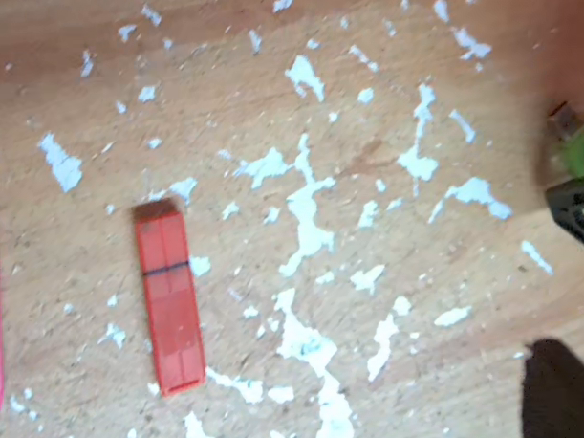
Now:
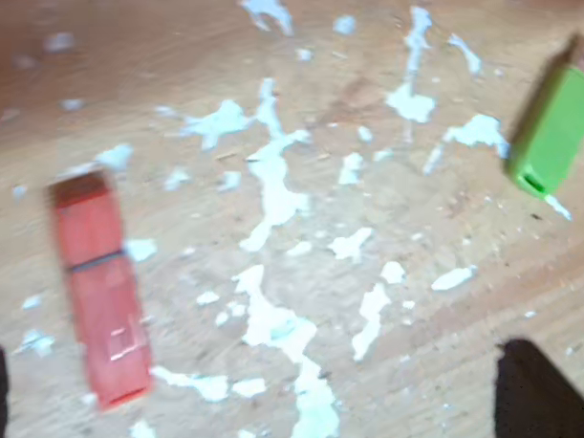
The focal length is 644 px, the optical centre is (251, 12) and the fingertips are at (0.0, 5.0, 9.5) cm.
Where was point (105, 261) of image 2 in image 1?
[173, 271]
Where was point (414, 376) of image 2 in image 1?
[418, 400]
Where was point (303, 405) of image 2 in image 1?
[325, 416]
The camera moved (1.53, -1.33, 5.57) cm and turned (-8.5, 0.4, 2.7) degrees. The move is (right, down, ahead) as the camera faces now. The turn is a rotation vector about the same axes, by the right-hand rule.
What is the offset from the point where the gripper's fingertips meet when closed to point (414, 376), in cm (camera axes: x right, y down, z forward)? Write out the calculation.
Same point in image 1: (418, 400)
Lens distortion: small
Without the rotation = (418, 400) rotated by (8.5, -0.4, -2.7) degrees = (416, 272)
Disparity in y = 272 − 376 = -104 px
Pixels from centre = 272 − 12 = 260 px
Depth = (focal length × move down − pixels from centre × move ahead) ÷ disparity = (644 × (-1.33) − 260 × 5.57) ÷ (-104) = (-856.52 − 1448.2) ÷ (-104) = -2304.72 ÷ (-104) = 22.2 cm
Right of the camera ≈ 5.6 cm
Down from the camera ≈ 11.8 cm
From the fingertips = (right, down, depth) − fingertips = (5.6, 11.8, 22.2) − (0.0, 5.0, 9.5) = (5.6, 6.8, 12.7) cm
Between the fingers? no
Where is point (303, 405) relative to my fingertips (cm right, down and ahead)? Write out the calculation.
Same point in image 1: (325, 416)
Lens distortion: small
Without the rotation = (325, 416) rotated by (8.5, -0.4, -2.7) degrees = (330, 290)
Disparity in y = 290 − 405 = -115 px
Pixels from centre = 290 − 12 = 278 px
Depth = (focal length × move down − pixels from centre × move ahead) ÷ disparity = (644 × (-1.33) − 278 × 5.57) ÷ (-115) = (-856.52 − 1548.46) ÷ (-115) = -2404.98 ÷ (-115) = 20.9 cm
Right of the camera ≈ 1.7 cm
Down from the camera ≈ 12.0 cm
From the fingertips = (right, down, depth) − fingertips = (1.7, 12.0, 20.9) − (0.0, 5.0, 9.5) = (1.7, 7.0, 11.4) cm
Between the fingers? no
